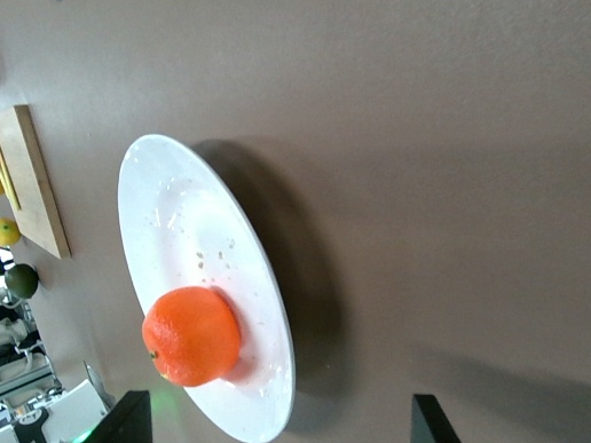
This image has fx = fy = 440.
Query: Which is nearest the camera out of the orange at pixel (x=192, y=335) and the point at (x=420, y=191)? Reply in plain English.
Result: The orange at pixel (x=192, y=335) and the point at (x=420, y=191) differ in depth, and the closer of them is the point at (x=420, y=191).
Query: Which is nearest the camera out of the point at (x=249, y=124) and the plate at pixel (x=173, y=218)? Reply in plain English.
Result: The point at (x=249, y=124) and the plate at pixel (x=173, y=218) differ in depth, and the closer of them is the point at (x=249, y=124).
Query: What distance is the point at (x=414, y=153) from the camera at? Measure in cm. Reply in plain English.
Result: From the viewpoint of this photo, the point at (x=414, y=153) is 18.2 centimetres away.
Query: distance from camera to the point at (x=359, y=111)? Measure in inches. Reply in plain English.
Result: From where the picture was taken, the point at (x=359, y=111) is about 7.8 inches away.
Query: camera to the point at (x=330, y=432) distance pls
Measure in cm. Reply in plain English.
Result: Measured from the camera, the point at (x=330, y=432) is 28.2 centimetres away.
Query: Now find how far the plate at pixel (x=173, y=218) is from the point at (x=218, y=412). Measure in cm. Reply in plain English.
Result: distance from the point at (x=218, y=412) to the plate at pixel (x=173, y=218) is roughly 15.6 centimetres
